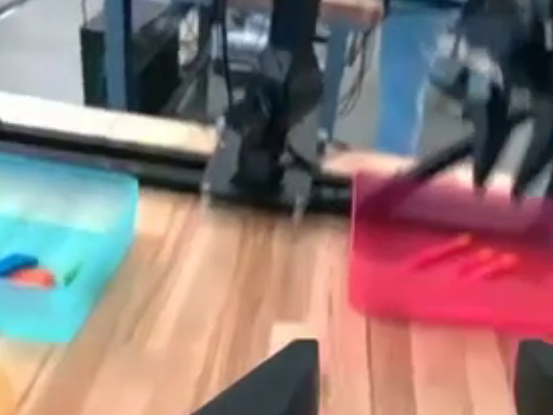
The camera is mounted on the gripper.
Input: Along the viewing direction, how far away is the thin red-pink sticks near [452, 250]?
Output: About 75 cm.
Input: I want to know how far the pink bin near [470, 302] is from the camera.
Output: Maybe 62 cm.
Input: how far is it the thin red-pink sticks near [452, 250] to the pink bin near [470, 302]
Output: Estimated: 14 cm.
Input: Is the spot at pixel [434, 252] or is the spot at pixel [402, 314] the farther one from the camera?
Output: The spot at pixel [434, 252] lies farther out.
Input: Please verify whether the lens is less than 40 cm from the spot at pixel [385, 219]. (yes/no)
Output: No.
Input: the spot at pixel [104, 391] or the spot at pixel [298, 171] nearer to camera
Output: Pretty sure it's the spot at pixel [104, 391].
